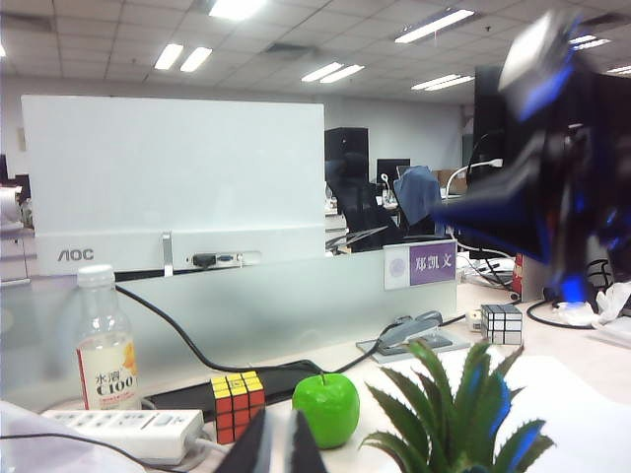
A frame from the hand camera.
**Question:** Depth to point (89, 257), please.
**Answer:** 0.818 m.

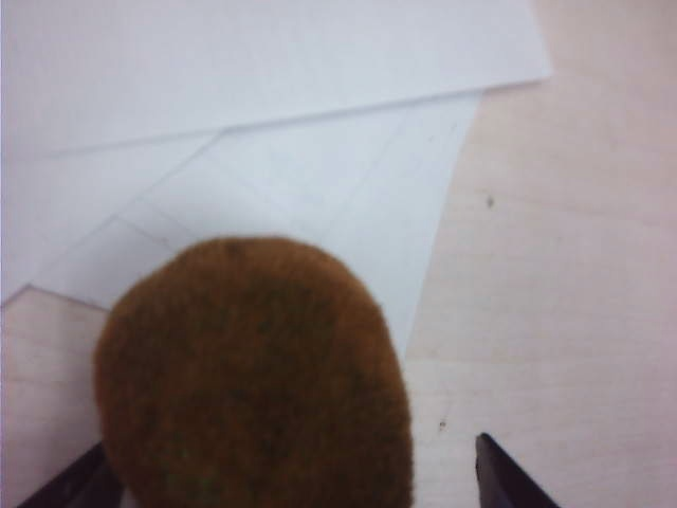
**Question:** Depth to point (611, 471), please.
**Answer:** 0.155 m.

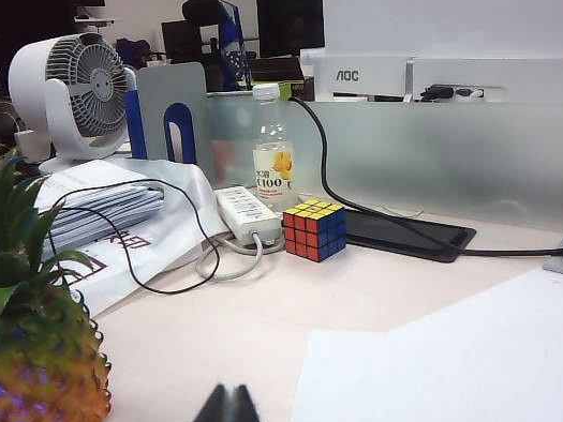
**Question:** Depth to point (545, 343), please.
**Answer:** 0.430 m.

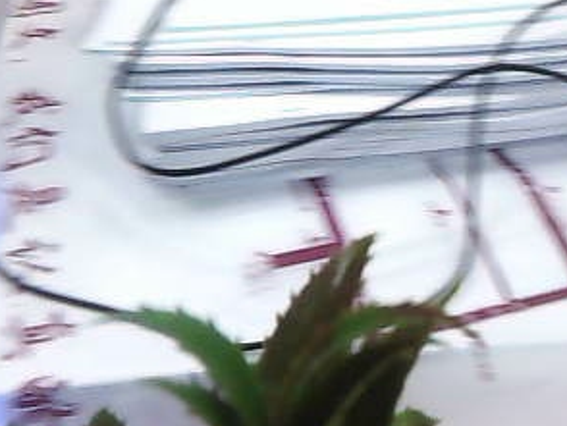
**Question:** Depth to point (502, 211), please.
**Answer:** 0.368 m.

